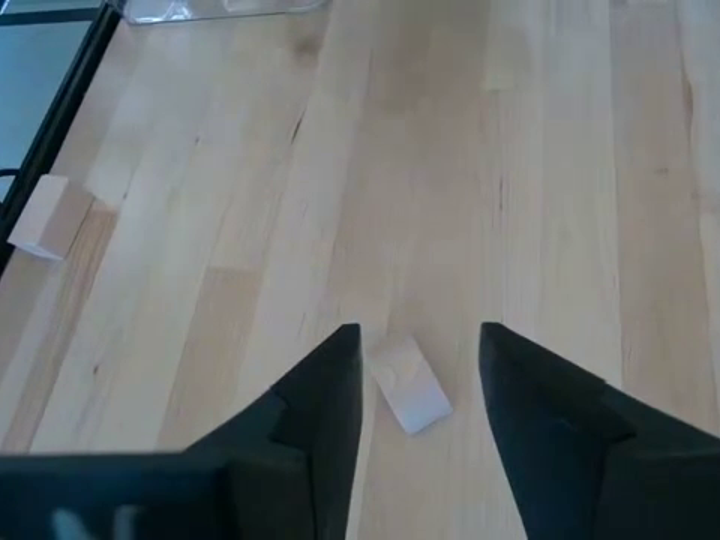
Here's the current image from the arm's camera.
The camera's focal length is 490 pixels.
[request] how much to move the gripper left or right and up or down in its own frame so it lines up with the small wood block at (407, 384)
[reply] right by 5 mm, down by 103 mm
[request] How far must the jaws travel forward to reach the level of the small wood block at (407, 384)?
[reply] 141 mm
